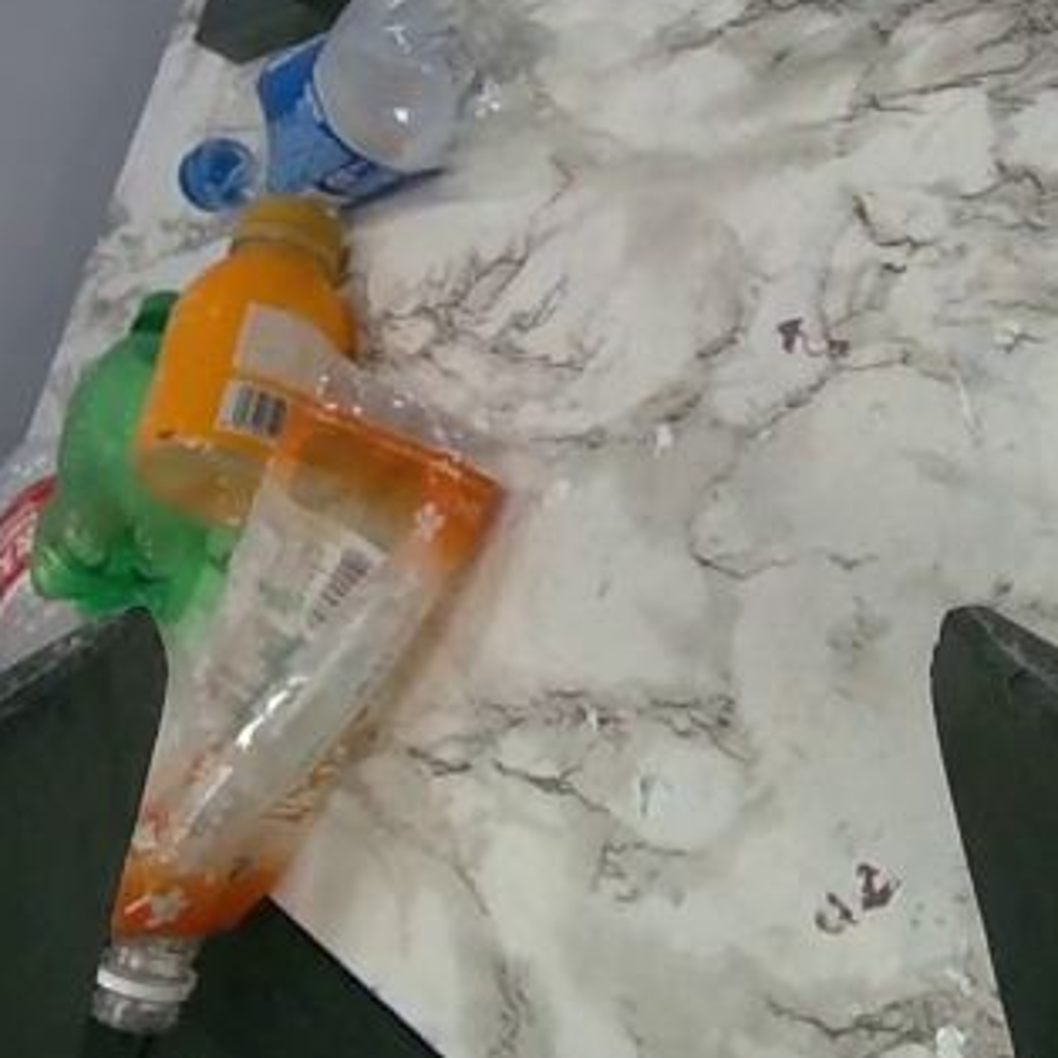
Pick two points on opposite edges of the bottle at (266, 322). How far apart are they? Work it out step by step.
True size ≈ 12.8 cm
Endpoints: (156, 500), (334, 214)
Size in the image = √((334 − 156)² + (500 − 214)²) = 337 px
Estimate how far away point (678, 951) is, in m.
0.305
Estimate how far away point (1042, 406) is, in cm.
27.7
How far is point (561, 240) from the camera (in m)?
0.416
